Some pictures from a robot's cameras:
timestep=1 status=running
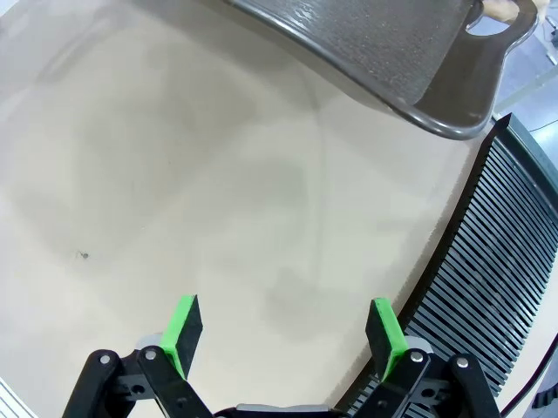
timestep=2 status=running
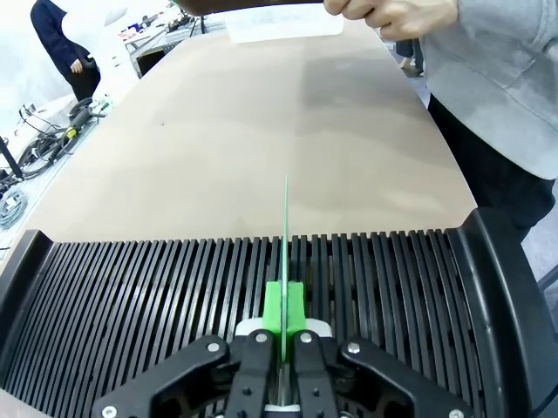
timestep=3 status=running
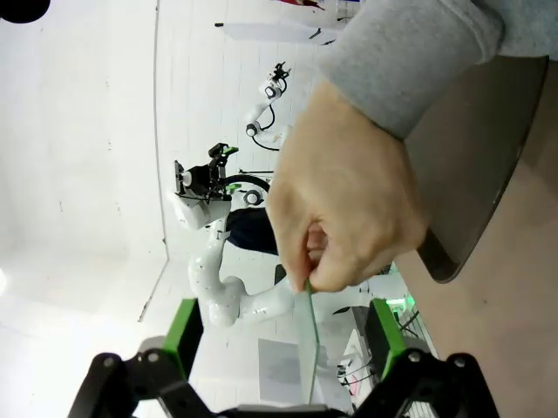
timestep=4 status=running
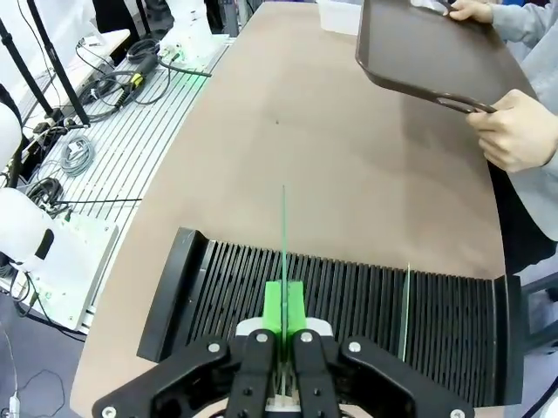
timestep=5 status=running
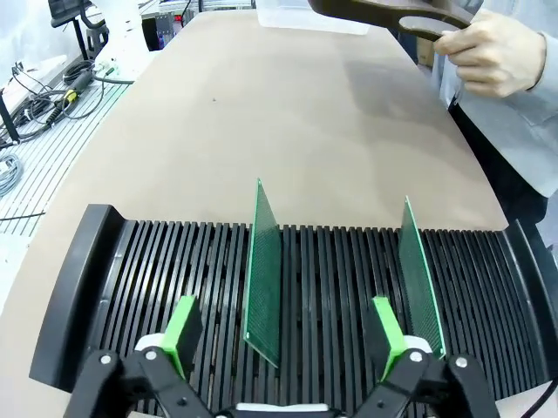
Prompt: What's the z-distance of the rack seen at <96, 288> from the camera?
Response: around 238 millimeters

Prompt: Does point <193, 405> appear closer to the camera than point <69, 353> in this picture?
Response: yes

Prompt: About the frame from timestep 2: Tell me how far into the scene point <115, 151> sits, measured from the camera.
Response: around 447 millimeters

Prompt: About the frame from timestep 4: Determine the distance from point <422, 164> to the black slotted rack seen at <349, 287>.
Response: around 269 millimeters

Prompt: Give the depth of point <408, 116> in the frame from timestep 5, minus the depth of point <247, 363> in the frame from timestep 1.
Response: 214 millimeters

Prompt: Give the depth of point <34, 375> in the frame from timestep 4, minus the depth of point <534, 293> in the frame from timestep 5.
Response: 847 millimeters

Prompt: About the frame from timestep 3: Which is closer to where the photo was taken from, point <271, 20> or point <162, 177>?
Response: point <271, 20>

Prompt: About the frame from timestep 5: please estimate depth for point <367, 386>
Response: around 203 millimeters

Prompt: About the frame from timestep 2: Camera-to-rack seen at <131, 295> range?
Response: around 236 millimeters

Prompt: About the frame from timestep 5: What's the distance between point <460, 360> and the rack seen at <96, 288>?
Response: around 270 millimeters

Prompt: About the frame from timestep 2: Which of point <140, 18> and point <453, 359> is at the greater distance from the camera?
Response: point <140, 18>

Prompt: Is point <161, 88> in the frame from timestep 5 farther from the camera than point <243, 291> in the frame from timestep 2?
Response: yes

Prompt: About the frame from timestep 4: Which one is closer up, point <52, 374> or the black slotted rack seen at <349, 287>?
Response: the black slotted rack seen at <349, 287>

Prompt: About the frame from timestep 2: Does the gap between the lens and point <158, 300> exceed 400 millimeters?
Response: no

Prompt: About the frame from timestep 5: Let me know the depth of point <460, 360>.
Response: around 84 millimeters

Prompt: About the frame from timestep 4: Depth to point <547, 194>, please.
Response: around 390 millimeters

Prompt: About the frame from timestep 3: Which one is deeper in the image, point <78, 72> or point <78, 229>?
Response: point <78, 229>

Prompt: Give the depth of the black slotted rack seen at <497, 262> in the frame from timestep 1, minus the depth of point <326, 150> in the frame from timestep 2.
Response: -82 millimeters

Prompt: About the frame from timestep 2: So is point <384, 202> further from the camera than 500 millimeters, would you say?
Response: no

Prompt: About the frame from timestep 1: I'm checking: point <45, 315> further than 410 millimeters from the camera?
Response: no

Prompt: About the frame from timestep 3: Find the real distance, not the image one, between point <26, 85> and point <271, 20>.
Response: around 2923 millimeters

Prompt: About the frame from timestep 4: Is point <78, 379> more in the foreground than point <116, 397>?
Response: no

